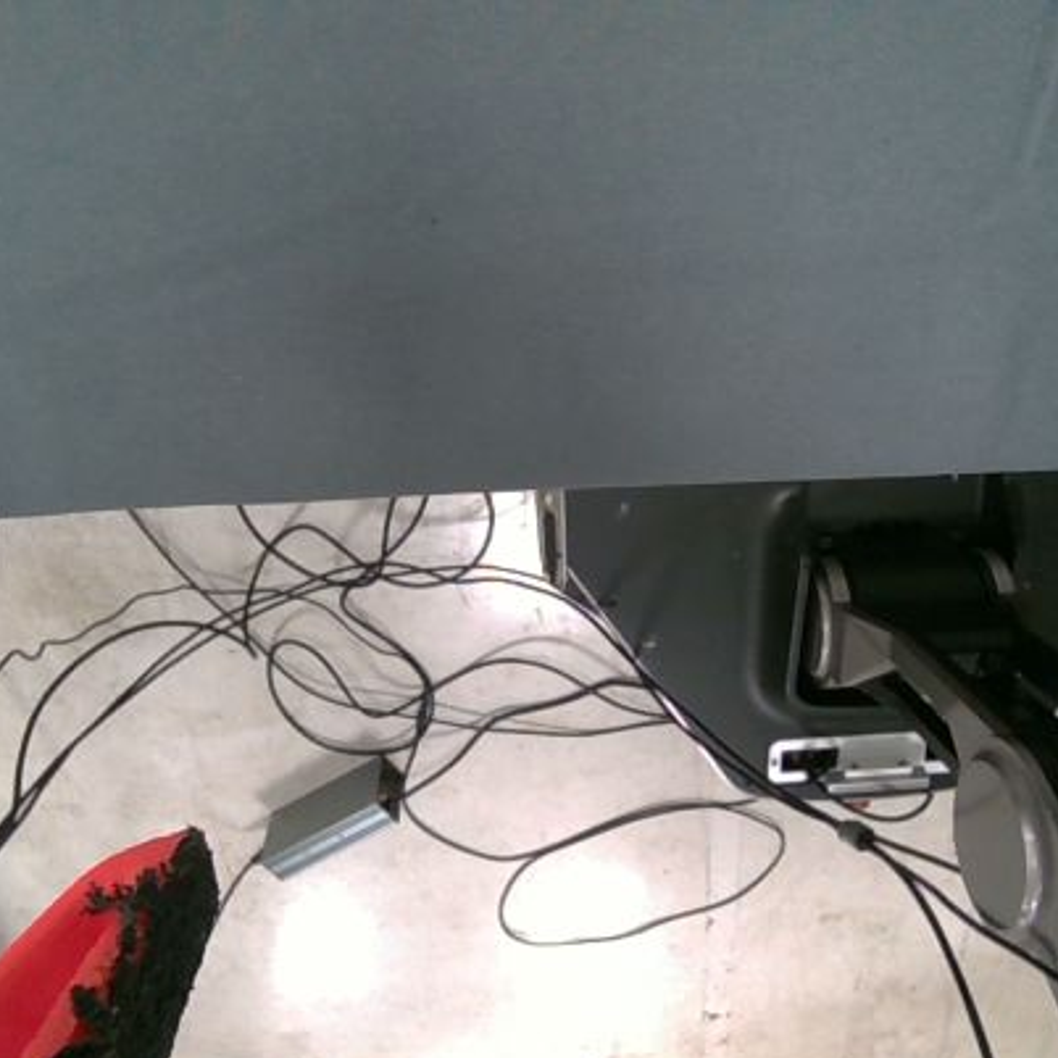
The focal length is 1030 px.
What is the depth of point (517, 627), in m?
1.29
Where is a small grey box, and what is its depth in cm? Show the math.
Pixel: (359, 801)
Edge pixels: (265, 851), (401, 781)
Size in pixels = sqrt((401 - 265)^2 + (851 - 781)^2) = 153 px
Actual size: about 20.9 cm
Depth = focal length * actual size / size in pixels = 1030 * 20.9 / 153 = 140.7 cm
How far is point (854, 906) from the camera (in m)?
1.62
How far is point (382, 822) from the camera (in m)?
1.38
